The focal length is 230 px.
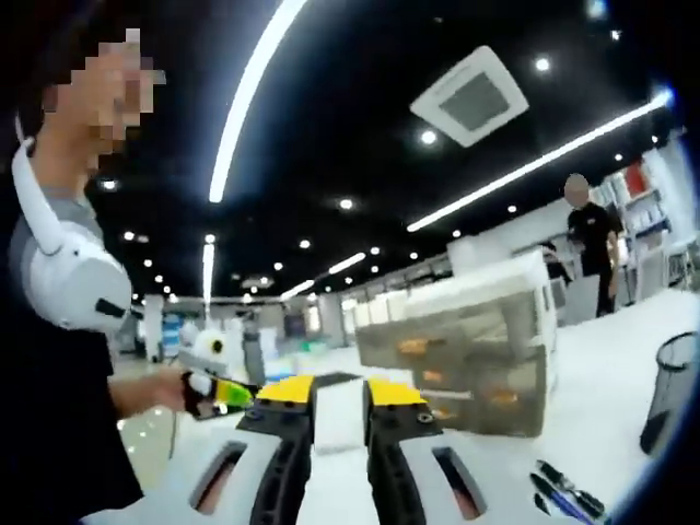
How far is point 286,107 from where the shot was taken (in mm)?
1608

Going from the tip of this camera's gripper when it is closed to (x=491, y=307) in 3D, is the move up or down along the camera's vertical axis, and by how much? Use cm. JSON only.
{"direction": "up", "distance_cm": 2.6}

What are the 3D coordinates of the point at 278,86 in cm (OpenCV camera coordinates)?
(-52.1, -148.1, 137.7)

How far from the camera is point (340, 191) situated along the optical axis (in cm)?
306.7

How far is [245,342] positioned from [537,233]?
5.48m

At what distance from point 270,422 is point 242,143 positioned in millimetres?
2468

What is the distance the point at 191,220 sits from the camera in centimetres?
296.8

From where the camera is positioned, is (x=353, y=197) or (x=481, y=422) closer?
(x=481, y=422)

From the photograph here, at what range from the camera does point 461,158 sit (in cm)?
250.0

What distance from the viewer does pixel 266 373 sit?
99.5 centimetres

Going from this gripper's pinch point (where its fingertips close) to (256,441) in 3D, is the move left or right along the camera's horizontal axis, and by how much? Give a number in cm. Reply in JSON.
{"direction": "left", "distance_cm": 3.8}

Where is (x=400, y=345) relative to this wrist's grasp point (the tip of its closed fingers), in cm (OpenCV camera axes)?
(5.2, 2.7, 11.5)

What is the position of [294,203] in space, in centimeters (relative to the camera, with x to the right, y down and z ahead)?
(-69.6, -96.3, 319.0)

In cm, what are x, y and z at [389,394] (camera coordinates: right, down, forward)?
(2.0, 5.3, 8.9)

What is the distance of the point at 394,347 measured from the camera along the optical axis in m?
0.25

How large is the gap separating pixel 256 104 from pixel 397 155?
5.479ft

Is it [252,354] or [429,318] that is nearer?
[429,318]

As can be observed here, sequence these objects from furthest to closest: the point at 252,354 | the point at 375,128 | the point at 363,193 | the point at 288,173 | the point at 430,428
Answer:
1. the point at 363,193
2. the point at 288,173
3. the point at 375,128
4. the point at 252,354
5. the point at 430,428

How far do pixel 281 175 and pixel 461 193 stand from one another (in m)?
2.80

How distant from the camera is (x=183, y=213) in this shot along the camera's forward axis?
9.026 ft

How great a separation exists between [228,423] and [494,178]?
13.479 ft

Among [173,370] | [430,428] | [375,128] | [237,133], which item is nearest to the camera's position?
[430,428]

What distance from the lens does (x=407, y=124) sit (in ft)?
6.38

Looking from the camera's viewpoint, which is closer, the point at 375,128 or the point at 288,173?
the point at 375,128

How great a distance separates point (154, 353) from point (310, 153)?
6.20 m

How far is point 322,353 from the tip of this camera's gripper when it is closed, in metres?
1.54

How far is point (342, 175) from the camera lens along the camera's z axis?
2724 millimetres
